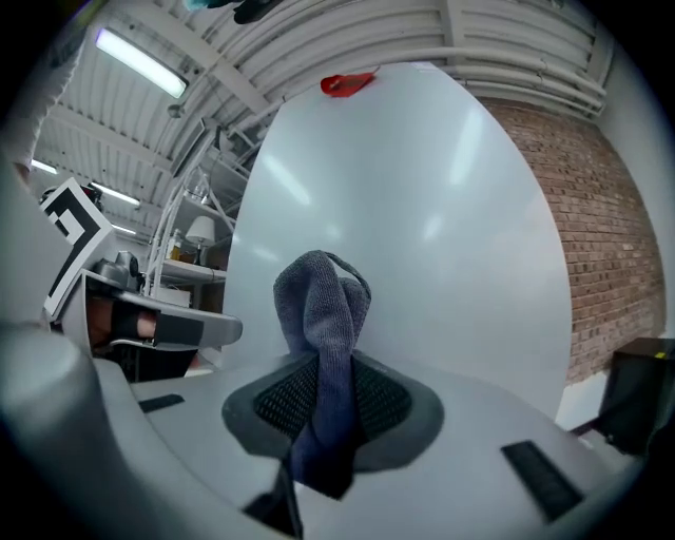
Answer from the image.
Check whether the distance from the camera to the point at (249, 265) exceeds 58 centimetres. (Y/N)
N
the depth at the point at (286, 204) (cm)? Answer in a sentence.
In camera coordinates, the point at (286, 204) has a depth of 24.6 centimetres.
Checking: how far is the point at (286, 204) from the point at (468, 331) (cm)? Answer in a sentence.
The point at (286, 204) and the point at (468, 331) sit about 29.5 centimetres from each other.
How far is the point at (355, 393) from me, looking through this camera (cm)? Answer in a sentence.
The z-distance from the camera to the point at (355, 393) is 8.7 centimetres.
